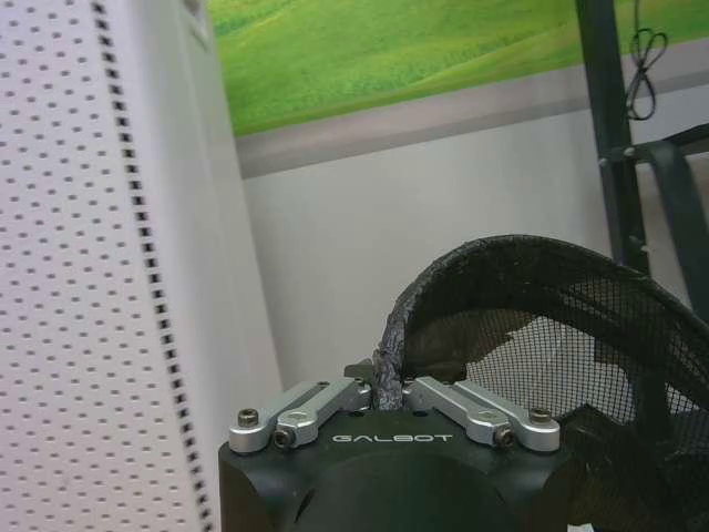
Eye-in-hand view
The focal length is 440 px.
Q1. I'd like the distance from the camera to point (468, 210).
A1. It's roughly 33.6 inches from the lens.

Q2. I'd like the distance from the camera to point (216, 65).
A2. It's roughly 24.0 inches from the lens.

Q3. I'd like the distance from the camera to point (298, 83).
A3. It's roughly 33.6 inches from the lens.

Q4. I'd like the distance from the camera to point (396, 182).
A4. It's roughly 33.8 inches from the lens.

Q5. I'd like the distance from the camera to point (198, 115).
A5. It's roughly 19.4 inches from the lens.

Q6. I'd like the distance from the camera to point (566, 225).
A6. It's roughly 33.2 inches from the lens.

